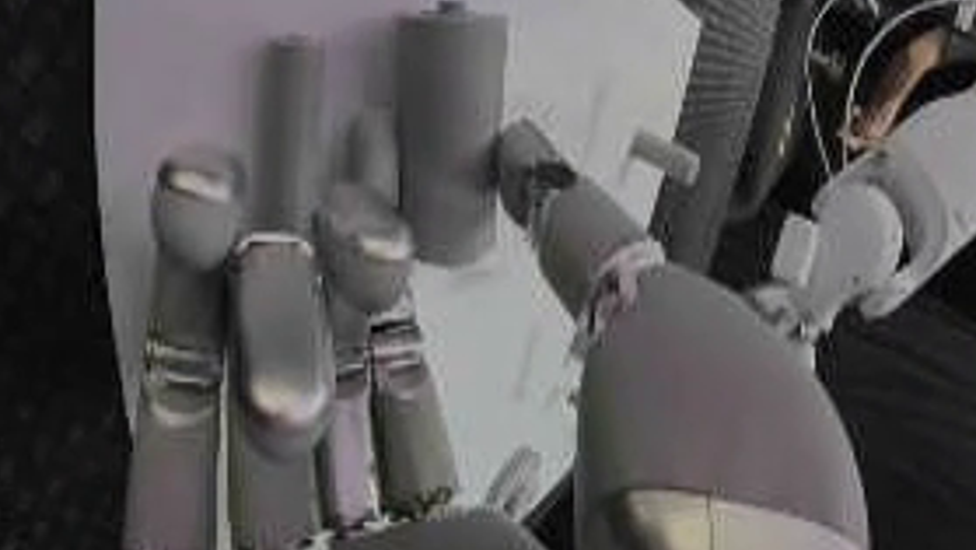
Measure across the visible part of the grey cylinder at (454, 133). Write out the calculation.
Physical span: about 3.1 cm
Edge pixels: (397, 133), (498, 133)
Span in the image = 498 - 397 = 101 px
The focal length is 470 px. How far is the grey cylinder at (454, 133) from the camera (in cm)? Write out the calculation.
Distance = focal length * physical span / span in the image = 470 * 3.1 / 101 = 14.4 cm
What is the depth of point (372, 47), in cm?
13.8
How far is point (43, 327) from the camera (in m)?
0.09
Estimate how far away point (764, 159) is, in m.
1.28
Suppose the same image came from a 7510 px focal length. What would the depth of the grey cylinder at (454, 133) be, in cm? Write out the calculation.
Distance = focal length * physical span / span in the image = 7510 * 3.1 / 101 = 230.5 cm
